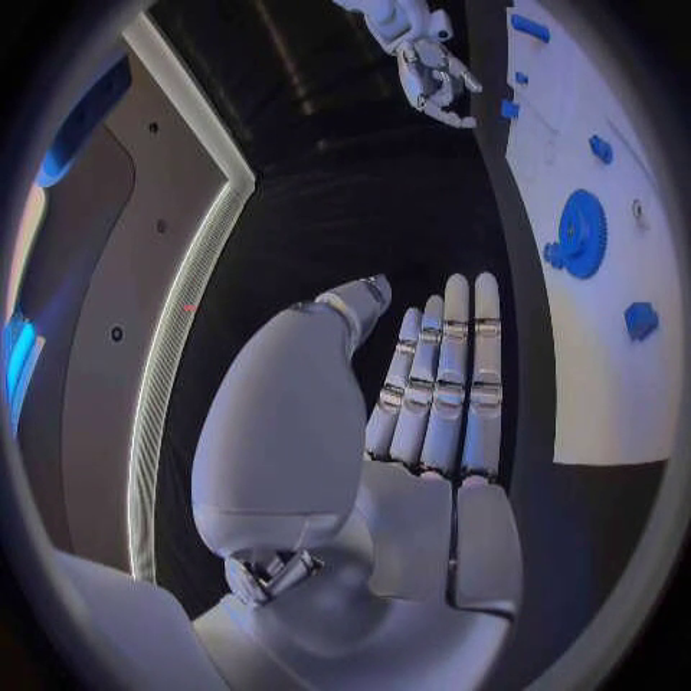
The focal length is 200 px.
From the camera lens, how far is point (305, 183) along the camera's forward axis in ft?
3.406

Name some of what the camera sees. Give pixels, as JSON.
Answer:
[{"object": "gear", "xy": [580, 232]}]

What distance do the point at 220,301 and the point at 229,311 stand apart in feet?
0.427

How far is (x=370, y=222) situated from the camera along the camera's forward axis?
2.471ft

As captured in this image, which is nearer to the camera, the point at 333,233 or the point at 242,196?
the point at 333,233

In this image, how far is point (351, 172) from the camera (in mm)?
915

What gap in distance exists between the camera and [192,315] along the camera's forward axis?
99.7 cm

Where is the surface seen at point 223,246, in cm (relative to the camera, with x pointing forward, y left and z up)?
(114.8, 89.4, 56.2)

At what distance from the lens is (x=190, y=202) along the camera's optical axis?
0.903 metres

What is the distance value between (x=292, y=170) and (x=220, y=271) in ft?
2.536

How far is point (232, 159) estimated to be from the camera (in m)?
1.088

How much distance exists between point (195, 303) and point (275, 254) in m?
0.647

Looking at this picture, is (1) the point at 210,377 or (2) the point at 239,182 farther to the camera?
(2) the point at 239,182

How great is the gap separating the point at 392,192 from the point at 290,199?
2.113ft

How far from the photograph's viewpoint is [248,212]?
1193 millimetres

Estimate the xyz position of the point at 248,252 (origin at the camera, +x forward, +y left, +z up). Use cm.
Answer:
(100.3, 59.3, 43.6)

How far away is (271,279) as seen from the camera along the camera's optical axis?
33.69 inches
